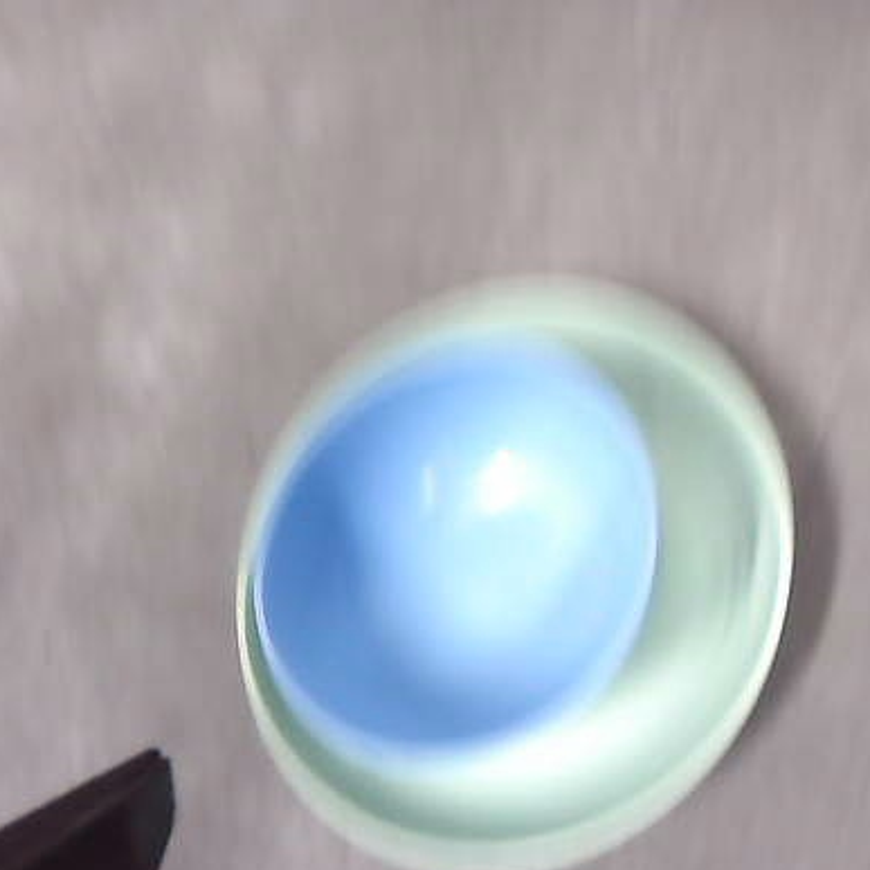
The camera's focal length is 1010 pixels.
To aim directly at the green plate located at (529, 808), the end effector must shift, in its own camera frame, down.
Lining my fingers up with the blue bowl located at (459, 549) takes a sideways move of three centimetres left.
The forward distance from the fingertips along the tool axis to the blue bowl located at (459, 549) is twenty-four centimetres.
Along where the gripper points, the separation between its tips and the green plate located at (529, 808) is eighteen centimetres.
